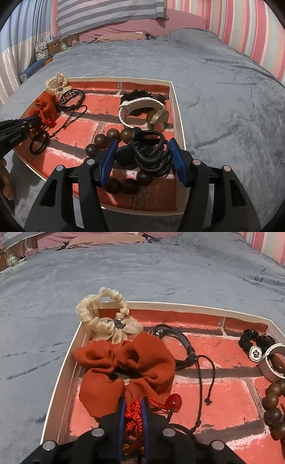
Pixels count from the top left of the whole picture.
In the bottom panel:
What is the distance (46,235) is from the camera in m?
1.070

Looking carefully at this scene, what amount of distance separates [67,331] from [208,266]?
2.163ft

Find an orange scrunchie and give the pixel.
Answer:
(124, 371)

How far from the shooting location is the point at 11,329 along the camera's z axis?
0.224 meters

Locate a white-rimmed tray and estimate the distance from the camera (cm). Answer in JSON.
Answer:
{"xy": [59, 381], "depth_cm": 11.5}

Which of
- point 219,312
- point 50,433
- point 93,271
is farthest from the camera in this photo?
point 93,271

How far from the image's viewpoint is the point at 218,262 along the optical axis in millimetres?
713

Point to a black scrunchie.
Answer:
(254, 342)

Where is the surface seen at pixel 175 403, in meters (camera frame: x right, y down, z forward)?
(0.029, 0.048, 0.133)

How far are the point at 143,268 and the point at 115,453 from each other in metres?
0.515

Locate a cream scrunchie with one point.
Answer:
(103,318)

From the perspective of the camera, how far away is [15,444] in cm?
9.3

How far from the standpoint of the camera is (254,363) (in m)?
0.191

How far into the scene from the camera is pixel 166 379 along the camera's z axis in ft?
0.399

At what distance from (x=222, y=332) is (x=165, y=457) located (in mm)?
226

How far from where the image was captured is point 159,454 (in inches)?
2.40

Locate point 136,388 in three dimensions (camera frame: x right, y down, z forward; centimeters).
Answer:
(-0.4, 2.9, 11.6)

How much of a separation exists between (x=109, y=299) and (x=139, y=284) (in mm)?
174

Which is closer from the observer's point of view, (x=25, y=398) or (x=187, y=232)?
(x=25, y=398)

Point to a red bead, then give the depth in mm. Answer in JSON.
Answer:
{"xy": [175, 402], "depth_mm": 133}

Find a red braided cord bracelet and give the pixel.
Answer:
(133, 418)

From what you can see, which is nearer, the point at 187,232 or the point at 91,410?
the point at 91,410

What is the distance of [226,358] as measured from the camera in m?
0.195
